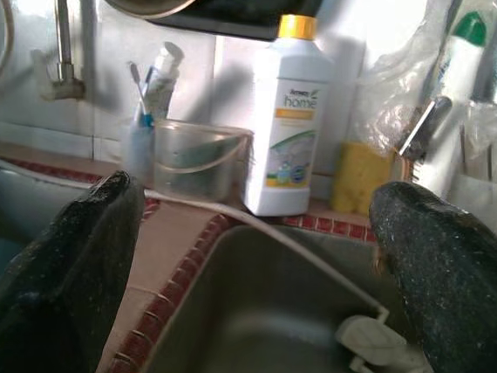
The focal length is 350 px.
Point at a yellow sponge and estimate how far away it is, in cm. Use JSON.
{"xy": [364, 171], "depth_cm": 43.6}
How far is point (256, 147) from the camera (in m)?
0.406
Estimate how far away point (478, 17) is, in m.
0.335
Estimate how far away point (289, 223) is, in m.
0.426
